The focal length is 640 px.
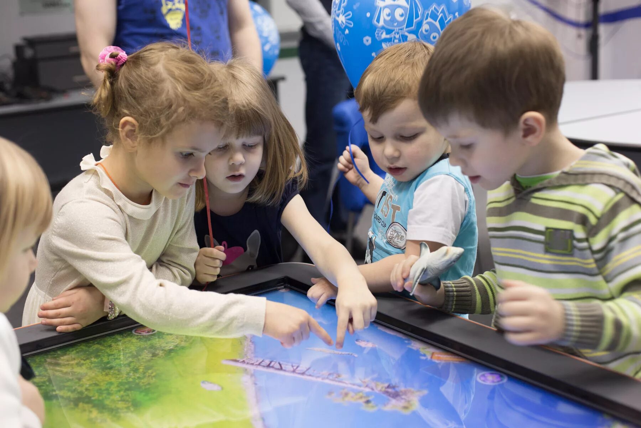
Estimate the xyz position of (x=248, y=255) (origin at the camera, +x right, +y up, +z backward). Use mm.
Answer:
(-147, -84, -1302)

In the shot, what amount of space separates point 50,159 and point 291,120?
92.5 inches

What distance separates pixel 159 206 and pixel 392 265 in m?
0.41

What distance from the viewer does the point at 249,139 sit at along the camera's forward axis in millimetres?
1175

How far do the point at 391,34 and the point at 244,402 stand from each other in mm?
986

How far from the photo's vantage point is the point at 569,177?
80cm

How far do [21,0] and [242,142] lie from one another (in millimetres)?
4156

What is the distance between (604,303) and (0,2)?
4.82 m

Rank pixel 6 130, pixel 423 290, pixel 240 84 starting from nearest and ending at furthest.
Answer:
pixel 423 290 → pixel 240 84 → pixel 6 130

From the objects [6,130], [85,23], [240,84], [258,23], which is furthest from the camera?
[6,130]

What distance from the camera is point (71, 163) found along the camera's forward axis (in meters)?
3.42

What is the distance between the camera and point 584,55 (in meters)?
5.45

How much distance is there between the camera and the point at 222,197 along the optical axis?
1.29 m

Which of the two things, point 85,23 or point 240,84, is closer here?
point 240,84

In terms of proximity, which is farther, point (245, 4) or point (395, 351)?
point (245, 4)

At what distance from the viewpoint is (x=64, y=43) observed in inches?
164

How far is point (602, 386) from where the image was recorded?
2.29ft

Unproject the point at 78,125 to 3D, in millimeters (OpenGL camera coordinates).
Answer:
(-1296, 476, -3406)

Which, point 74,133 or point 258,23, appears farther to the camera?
point 74,133

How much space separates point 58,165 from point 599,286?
10.3 feet

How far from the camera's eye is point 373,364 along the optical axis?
2.80 feet

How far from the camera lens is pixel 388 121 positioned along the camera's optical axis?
1083mm

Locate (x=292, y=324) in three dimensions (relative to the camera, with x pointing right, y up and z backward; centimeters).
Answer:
(-4, -15, -84)
